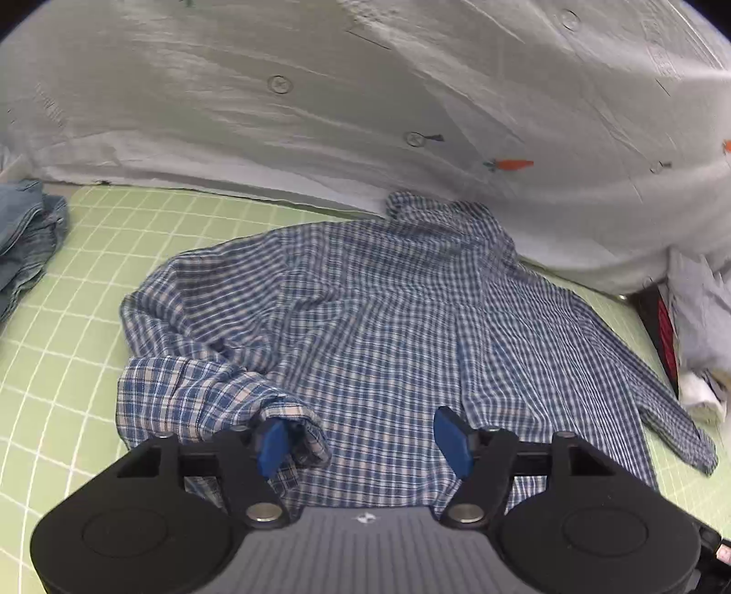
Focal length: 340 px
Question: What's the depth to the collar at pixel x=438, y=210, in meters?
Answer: 0.445

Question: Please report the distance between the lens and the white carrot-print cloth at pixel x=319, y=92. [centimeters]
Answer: 34.9

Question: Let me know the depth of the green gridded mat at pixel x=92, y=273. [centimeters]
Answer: 26.5

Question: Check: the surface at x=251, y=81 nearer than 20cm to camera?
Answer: no

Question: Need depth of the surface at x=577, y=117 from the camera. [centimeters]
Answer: 32.3

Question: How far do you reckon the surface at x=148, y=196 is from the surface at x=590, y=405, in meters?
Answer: 0.644

